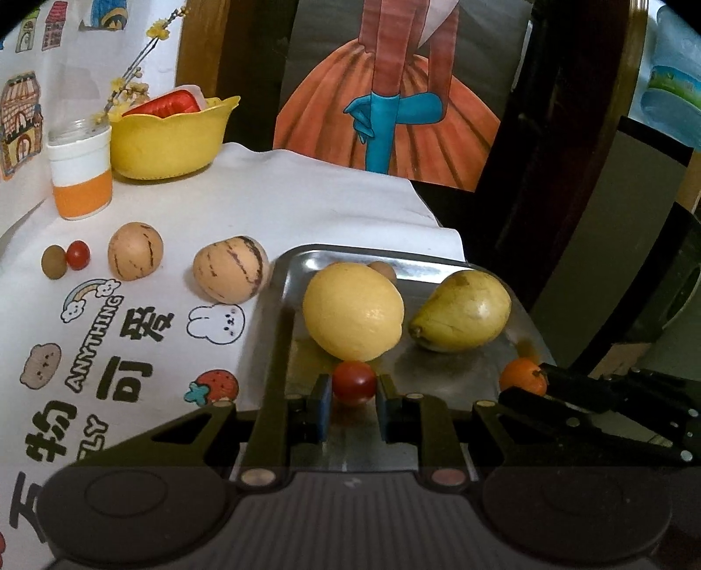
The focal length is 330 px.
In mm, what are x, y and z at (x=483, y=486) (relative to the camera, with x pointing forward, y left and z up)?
(52, -25, -35)

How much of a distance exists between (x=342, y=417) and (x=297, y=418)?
0.071 metres

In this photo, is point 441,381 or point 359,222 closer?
point 441,381

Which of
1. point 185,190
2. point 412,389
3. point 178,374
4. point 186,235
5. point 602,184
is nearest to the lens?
point 178,374

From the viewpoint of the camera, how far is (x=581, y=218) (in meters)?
0.633

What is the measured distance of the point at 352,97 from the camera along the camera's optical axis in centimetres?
66.5

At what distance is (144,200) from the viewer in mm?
314

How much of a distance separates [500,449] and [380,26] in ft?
2.732

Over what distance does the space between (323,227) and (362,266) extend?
0.154m

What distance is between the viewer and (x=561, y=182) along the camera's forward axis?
0.691 meters

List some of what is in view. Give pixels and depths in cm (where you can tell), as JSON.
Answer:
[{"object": "white cloth", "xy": [307, 206], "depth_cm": 36.7}, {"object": "big yellow lemon", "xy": [353, 311], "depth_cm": 16.8}, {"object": "small brown fruit", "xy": [53, 262]}, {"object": "cherry tomato", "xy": [355, 381], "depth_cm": 15.1}, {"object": "yellow bowl", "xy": [168, 140], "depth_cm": 30.3}, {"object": "metal tray", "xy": [281, 302], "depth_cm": 21.5}]

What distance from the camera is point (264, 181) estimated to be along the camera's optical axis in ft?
1.336

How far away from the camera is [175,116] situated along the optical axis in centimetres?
27.8

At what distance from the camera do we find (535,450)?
0.201 feet

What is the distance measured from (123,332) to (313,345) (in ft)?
0.423

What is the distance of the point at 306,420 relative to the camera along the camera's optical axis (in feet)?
0.332

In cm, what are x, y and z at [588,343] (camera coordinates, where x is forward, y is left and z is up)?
(61.0, -54.9, -9.3)

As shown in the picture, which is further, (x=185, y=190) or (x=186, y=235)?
(x=185, y=190)
